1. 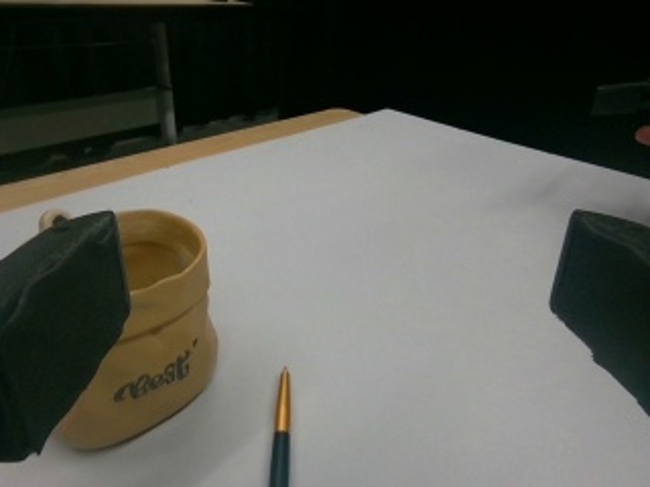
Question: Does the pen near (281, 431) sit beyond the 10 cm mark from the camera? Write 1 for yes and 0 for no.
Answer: 1

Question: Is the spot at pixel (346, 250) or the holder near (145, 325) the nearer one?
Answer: I'd say the holder near (145, 325).

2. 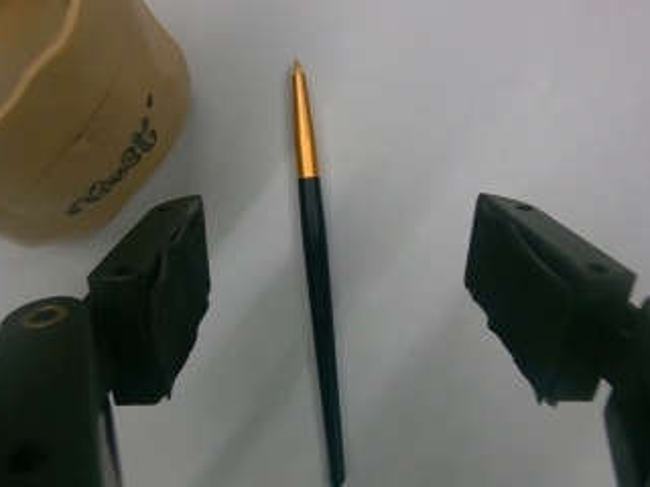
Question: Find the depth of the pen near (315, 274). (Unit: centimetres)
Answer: About 15.1 cm.

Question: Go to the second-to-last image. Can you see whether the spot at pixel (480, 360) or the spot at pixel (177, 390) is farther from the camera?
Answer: Probably the spot at pixel (480, 360).

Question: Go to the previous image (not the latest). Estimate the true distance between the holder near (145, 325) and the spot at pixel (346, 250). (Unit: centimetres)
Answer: 19.7 cm

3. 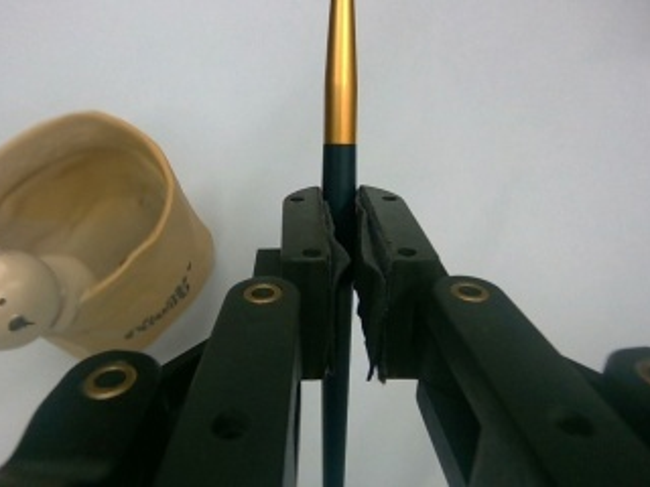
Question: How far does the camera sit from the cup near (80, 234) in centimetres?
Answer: Looks like 20.5 cm.

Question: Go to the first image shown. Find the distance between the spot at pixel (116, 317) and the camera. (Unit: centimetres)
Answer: Roughly 8.2 cm from the viewpoint.

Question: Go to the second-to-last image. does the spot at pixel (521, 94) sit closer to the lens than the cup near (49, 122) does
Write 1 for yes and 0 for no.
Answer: 0

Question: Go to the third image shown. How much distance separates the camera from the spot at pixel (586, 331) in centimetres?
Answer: 21.6 cm from the camera.

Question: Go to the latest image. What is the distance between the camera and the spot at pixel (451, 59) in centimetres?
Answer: 26.7 cm or so.

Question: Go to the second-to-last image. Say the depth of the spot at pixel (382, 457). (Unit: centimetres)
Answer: 15.3 cm or so.

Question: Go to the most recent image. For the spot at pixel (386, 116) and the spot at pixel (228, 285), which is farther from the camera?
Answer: The spot at pixel (386, 116) lies farther out.

